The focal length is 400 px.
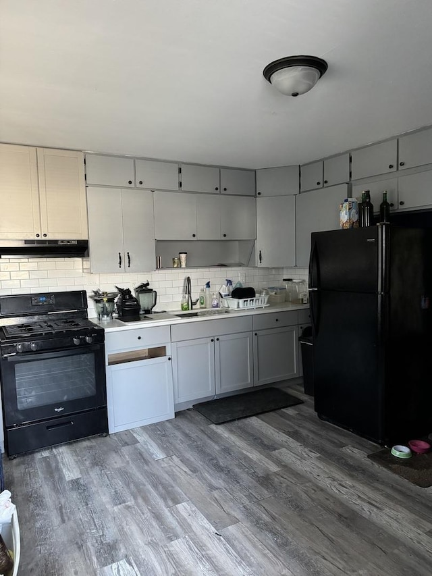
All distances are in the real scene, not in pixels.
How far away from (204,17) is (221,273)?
322cm

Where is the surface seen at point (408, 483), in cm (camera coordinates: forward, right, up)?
(256, 123, -125)

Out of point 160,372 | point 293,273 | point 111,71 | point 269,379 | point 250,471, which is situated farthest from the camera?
point 293,273

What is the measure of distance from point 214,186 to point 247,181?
45 centimetres

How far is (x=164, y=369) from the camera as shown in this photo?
3631 mm

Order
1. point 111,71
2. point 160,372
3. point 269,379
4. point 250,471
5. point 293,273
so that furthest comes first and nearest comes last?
point 293,273, point 269,379, point 160,372, point 250,471, point 111,71

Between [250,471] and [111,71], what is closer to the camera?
[111,71]

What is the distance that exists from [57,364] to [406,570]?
2574mm

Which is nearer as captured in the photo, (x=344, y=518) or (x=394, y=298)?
(x=344, y=518)

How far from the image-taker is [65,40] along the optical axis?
1833 millimetres

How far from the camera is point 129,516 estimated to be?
2.31m

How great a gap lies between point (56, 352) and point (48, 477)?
88 centimetres

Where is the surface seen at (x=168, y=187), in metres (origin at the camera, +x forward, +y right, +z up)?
(4.05, -0.48, 1.01)

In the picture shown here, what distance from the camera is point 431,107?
277 centimetres

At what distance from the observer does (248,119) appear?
9.54ft

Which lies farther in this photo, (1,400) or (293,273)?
(293,273)

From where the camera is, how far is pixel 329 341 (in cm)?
337

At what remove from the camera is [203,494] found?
2514mm

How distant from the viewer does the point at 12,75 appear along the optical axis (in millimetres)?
2137

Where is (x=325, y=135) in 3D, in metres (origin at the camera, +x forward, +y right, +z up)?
(3.37, 0.91, 1.28)

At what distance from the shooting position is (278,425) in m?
3.48

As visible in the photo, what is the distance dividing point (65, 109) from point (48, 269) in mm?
1580

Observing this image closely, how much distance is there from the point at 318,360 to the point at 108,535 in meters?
2.10
